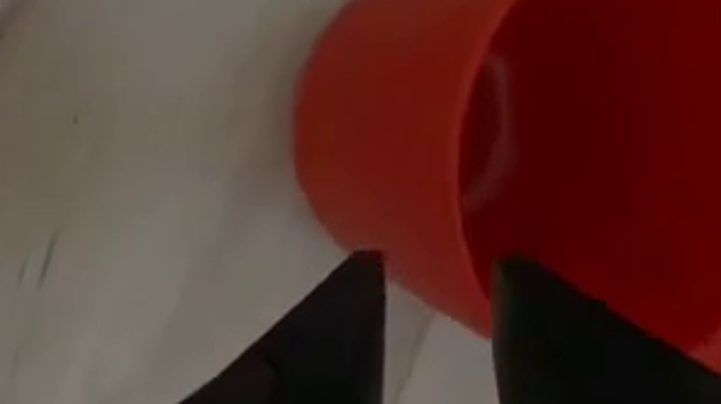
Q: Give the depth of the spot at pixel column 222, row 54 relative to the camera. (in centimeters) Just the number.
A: 20
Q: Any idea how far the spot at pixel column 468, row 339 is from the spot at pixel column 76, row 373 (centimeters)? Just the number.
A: 11
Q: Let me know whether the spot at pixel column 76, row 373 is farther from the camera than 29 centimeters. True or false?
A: false
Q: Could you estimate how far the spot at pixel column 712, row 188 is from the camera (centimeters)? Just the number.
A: 18
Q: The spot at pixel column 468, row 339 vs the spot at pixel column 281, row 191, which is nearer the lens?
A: spot at pixel column 281, row 191
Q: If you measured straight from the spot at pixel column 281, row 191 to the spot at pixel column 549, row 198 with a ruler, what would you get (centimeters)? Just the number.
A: 7
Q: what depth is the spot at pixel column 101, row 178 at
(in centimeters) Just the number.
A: 19
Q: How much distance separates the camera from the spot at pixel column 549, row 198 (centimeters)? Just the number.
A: 22
